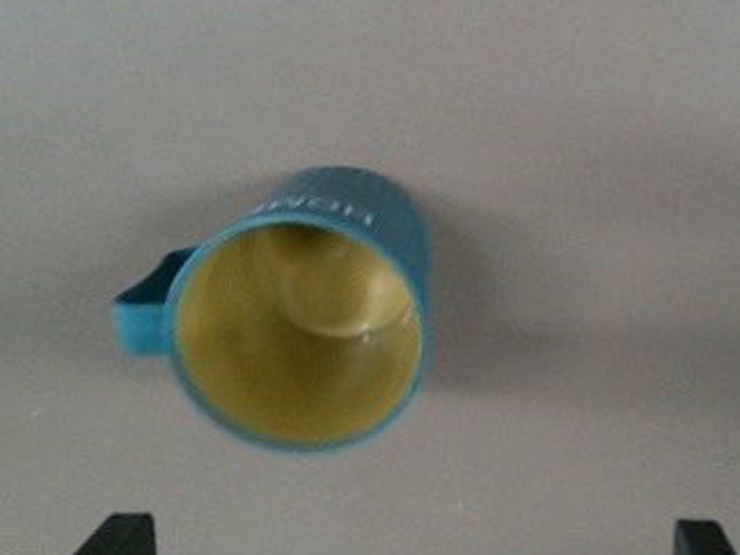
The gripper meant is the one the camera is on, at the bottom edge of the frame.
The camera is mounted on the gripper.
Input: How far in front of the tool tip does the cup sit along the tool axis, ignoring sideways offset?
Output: 0.209 m forward.
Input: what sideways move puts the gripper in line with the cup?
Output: 0.068 m to the left, roughly.
